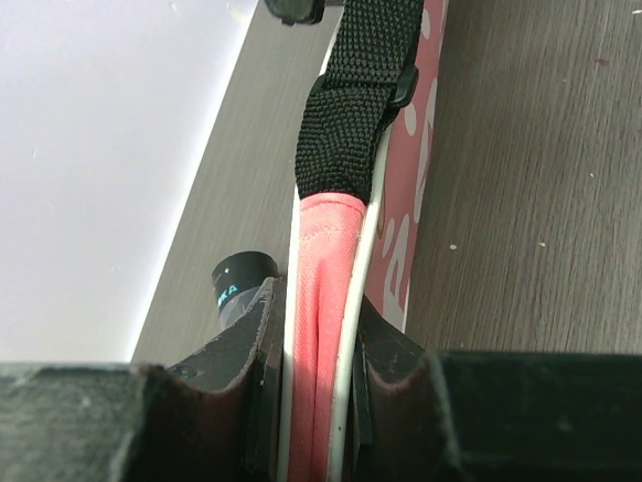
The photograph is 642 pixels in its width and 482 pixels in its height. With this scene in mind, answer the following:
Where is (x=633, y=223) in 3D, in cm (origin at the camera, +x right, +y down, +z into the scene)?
(16.9, -1.0, 23.1)

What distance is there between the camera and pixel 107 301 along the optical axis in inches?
26.14

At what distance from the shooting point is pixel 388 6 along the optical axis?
0.104 metres

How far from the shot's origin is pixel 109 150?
65.7cm

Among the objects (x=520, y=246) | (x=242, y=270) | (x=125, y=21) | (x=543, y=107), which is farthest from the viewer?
(x=125, y=21)

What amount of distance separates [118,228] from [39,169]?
133 mm

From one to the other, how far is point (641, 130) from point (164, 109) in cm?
65.5

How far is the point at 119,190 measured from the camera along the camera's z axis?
0.668 metres

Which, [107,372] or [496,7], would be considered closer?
[107,372]

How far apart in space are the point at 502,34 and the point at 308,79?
264mm

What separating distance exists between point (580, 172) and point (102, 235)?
630 millimetres

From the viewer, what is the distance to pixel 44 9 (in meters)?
0.600

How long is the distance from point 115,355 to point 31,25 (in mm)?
488

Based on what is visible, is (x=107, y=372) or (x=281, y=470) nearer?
(x=107, y=372)

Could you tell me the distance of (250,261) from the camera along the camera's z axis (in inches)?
15.73

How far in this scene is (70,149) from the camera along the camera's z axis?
2.052ft

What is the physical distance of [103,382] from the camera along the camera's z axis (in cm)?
3.4

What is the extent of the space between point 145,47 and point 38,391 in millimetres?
768

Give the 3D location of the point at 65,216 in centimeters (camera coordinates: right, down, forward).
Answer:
(-37.0, -3.5, 62.5)

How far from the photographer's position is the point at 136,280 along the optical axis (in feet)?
2.260

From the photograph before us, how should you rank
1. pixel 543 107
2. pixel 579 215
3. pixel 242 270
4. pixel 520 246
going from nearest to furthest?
pixel 579 215 → pixel 520 246 → pixel 543 107 → pixel 242 270

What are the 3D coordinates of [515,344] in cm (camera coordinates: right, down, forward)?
(11.6, 6.2, 25.5)

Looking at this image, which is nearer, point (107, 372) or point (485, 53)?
point (107, 372)
